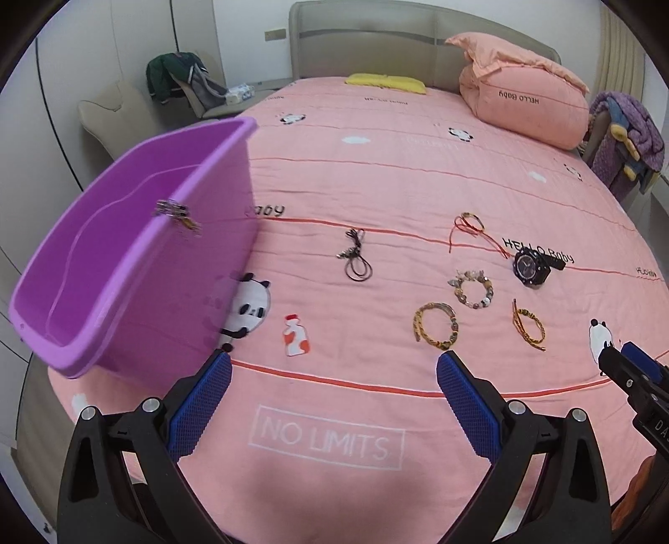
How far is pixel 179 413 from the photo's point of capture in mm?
63

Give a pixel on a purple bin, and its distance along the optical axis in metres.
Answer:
(125, 268), 0.118 metres

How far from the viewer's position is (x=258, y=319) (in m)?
0.303

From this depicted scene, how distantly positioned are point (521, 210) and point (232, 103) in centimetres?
144.1

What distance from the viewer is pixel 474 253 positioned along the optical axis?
36.7cm

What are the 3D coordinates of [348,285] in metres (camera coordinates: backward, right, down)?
(-0.332, 0.018, 0.008)

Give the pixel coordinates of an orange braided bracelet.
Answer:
[529,327]

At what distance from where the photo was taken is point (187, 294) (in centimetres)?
20.5

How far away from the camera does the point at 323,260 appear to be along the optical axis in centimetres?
35.9

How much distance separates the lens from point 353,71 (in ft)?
4.113

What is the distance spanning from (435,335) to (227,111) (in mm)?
1423

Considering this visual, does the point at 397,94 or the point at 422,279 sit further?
the point at 397,94

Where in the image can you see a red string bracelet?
(472, 227)

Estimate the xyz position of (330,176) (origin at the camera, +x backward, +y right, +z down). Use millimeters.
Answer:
(-503, -10, -214)

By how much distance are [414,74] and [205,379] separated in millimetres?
1829

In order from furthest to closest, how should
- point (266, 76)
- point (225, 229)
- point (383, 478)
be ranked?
point (266, 76) > point (225, 229) > point (383, 478)

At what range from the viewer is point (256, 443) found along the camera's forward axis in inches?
8.36

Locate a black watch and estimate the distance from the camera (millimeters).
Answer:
(533, 266), 311 millimeters

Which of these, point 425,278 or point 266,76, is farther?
point 266,76

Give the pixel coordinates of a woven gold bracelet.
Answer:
(435, 327)

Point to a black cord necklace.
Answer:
[356, 259]

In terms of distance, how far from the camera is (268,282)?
337 millimetres

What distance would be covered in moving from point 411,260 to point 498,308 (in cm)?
14.5
